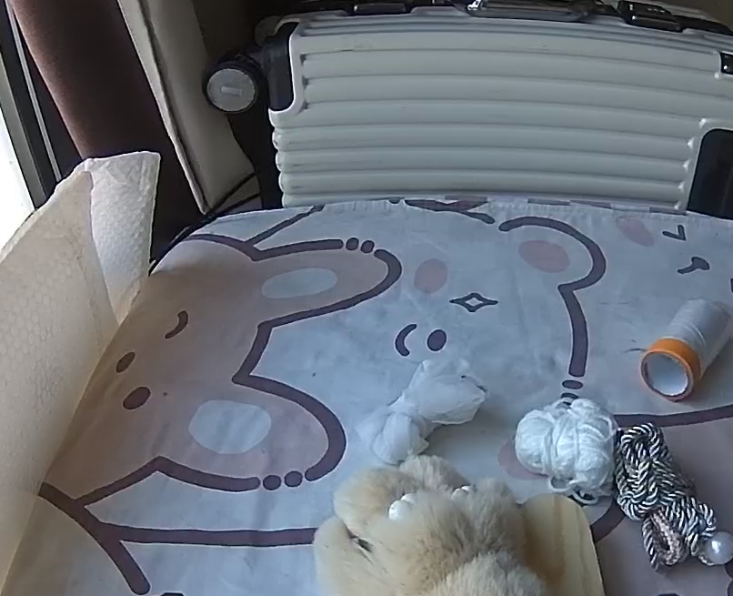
larger camera distance point 239,160 or point 706,351 = point 239,160
real distance point 715,7 to point 426,539 = 1.401 metres
point 426,539 depth (from camera) = 0.299 metres
